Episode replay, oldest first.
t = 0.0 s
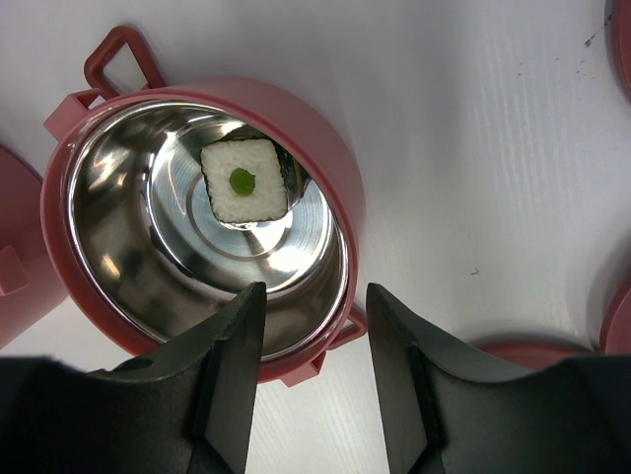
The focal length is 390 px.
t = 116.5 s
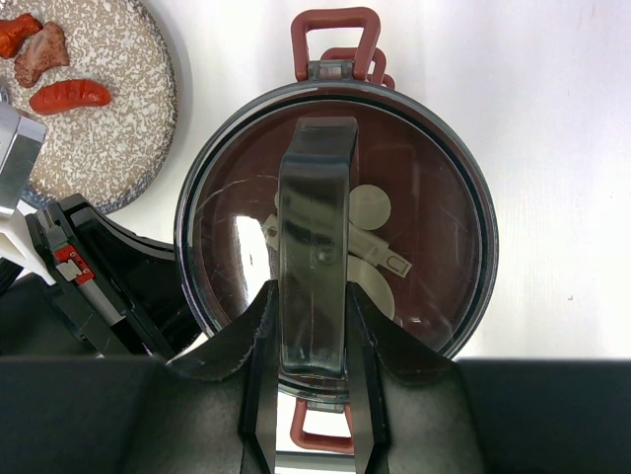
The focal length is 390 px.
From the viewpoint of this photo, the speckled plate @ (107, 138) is 436 millimeters away.
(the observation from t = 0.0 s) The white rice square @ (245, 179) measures 38 millimeters across.
